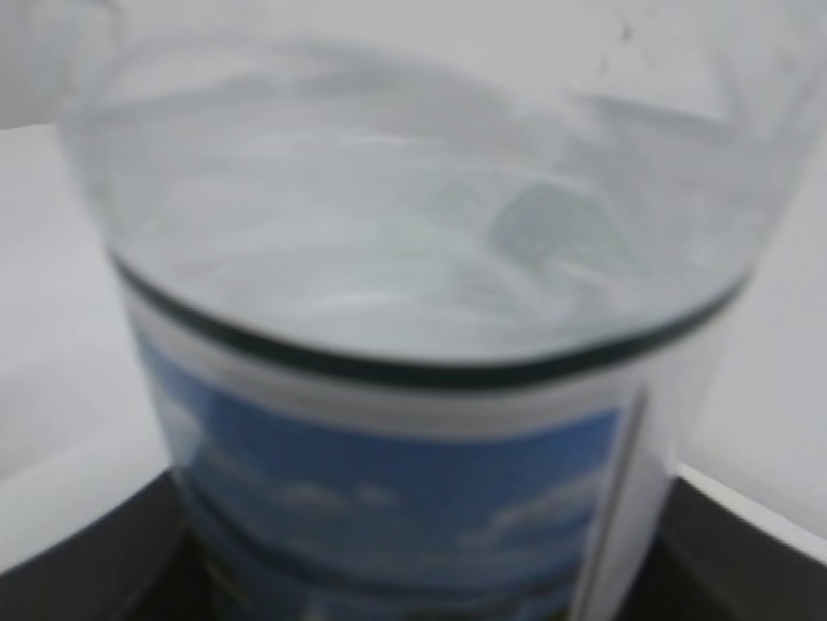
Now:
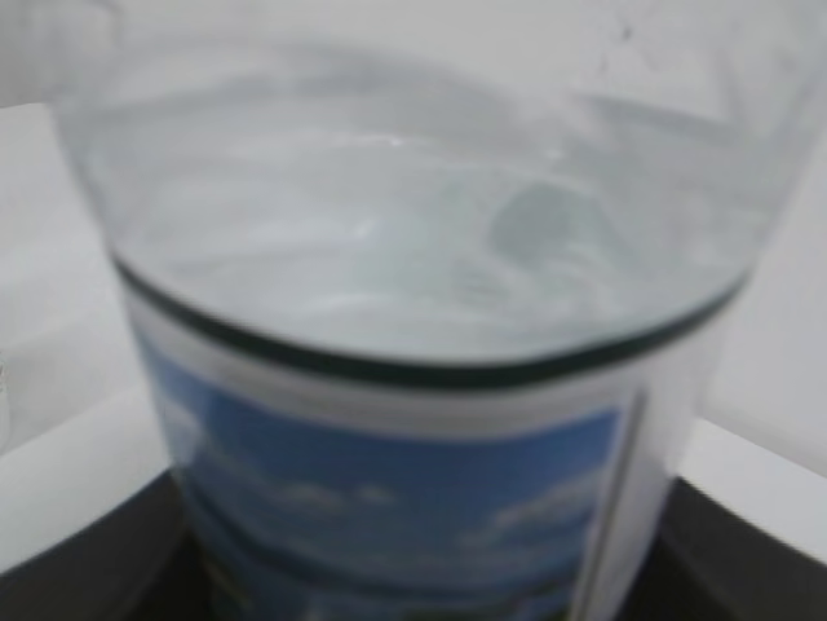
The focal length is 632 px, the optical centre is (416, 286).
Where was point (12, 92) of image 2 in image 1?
[12, 113]
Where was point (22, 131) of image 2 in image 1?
[21, 152]
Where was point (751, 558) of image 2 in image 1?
on the gripper
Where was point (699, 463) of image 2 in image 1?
hidden
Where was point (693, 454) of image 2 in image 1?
hidden
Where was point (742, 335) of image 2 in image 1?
[769, 392]
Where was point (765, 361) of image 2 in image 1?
[796, 422]
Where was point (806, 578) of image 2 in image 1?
on the gripper
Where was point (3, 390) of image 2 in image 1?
out of view
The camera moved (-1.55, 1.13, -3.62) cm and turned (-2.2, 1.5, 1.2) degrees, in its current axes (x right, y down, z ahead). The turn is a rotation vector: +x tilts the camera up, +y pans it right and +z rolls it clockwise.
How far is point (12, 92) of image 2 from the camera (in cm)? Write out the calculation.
Same point in image 1: (12, 113)
Lens distortion: small
Corrected for the turn = (12, 113) rotated by (2.2, -1.5, -1.2) degrees = (-20, 92)
Shift in x = -20 - 12 = -32 px
Pixels from centre = -20 - 416 = -436 px
Depth = (focal length * move right - pixels from centre * move ahead) / shift = (632 * (-1.55) - (-436) * (-3.62)) / (-32) = (-979.6 - 1578.32) / (-32) = -2557.92 / (-32) = 79.9 cm
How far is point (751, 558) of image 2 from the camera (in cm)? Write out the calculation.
Same point in image 1: it moves with the camera, so can't triangulate
Depth by eye: about 6.9 cm
